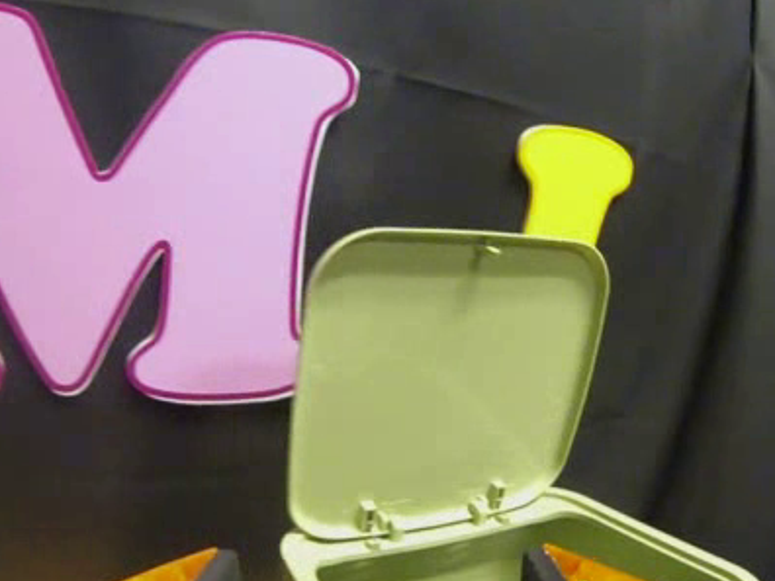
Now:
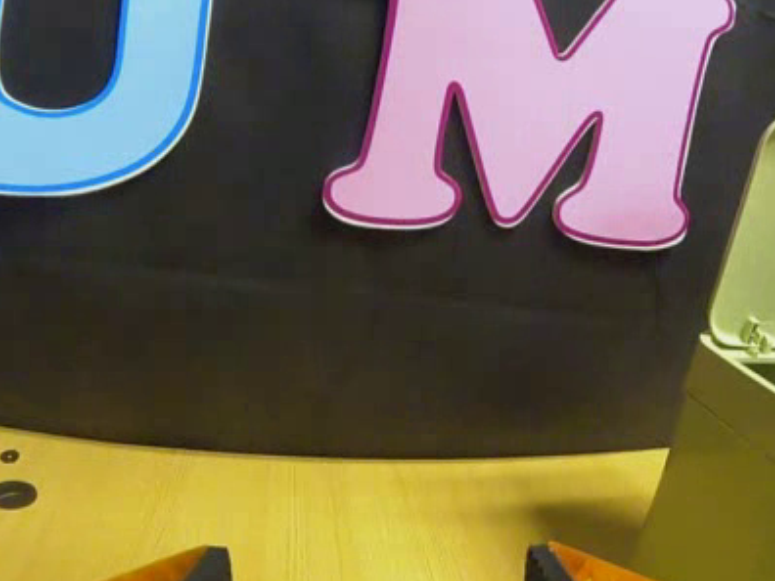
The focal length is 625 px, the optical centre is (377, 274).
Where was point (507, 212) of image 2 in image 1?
[65, 378]
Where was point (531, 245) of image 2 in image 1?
[114, 409]
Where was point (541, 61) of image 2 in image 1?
[77, 185]
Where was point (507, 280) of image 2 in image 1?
[97, 450]
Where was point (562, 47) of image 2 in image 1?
[104, 163]
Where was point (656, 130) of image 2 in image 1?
[249, 252]
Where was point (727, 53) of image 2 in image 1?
[348, 138]
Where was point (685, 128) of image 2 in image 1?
[293, 242]
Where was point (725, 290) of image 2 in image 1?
[301, 477]
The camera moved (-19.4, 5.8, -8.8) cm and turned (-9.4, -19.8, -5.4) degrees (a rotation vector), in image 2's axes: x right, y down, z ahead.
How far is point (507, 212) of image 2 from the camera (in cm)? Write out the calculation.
Match in image 1: (65, 378)
Lens distortion: too large to triangulate
Depth by eye ≈ 55.3 cm
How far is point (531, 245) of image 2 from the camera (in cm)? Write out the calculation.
Match in image 1: (114, 409)
Lens distortion: too large to triangulate
Depth by eye ≈ 57.8 cm
